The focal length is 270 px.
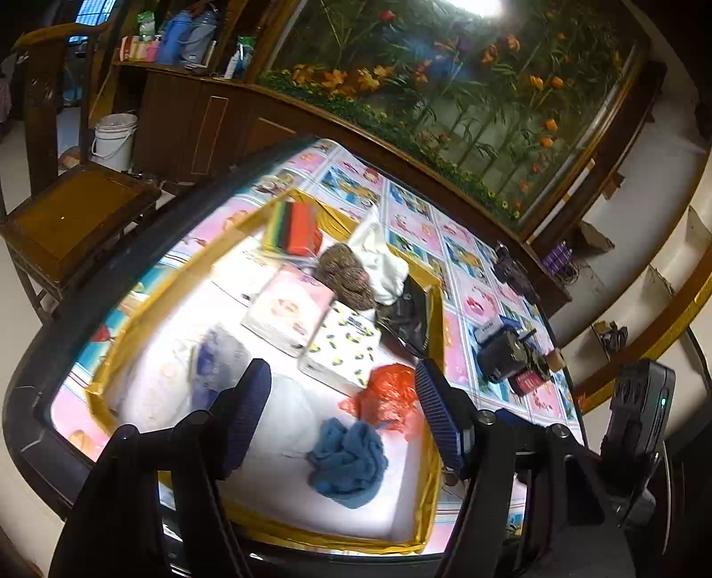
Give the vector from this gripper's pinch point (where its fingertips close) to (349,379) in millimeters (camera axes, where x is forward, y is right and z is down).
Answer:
(67, 5, 30)

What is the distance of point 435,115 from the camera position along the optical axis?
3.653 ft

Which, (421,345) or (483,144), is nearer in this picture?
(421,345)

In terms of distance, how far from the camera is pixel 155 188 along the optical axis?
61.9cm

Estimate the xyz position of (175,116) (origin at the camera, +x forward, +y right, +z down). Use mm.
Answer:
(1003, -857, -906)

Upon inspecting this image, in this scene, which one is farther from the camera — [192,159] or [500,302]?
[192,159]

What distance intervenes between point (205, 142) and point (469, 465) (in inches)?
62.56

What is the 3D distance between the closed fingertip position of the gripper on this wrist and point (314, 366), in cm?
7.4

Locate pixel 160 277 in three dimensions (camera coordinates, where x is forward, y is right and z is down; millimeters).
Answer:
(198, -154, -13)

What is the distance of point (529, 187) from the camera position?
1.241m

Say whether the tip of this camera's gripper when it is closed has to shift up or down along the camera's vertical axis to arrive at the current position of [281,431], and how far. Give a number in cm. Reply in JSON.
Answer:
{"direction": "down", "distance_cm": 5.1}

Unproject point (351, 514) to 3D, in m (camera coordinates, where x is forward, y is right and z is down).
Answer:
(0.143, 0.007, 0.152)

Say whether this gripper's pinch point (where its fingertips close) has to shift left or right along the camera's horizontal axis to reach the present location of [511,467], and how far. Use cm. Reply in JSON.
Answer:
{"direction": "right", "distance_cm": 4.3}

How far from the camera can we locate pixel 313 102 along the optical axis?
1.111 m

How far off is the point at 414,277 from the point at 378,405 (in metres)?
0.195

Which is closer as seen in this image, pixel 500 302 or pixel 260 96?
pixel 500 302

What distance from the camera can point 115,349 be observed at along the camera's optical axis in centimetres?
11.2

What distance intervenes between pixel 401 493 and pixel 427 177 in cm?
135.3

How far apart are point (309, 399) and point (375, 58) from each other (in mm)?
1417

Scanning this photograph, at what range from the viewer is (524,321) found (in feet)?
1.746

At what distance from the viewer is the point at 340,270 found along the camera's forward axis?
25.8cm

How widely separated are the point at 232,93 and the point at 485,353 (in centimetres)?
148.0

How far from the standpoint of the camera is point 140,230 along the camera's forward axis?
0.690 ft

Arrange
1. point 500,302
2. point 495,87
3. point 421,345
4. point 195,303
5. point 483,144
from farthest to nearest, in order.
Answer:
point 483,144 → point 495,87 → point 500,302 → point 421,345 → point 195,303

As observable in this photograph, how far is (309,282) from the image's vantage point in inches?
9.60

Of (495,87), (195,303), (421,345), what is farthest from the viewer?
(495,87)

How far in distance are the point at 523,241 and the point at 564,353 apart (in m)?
0.713
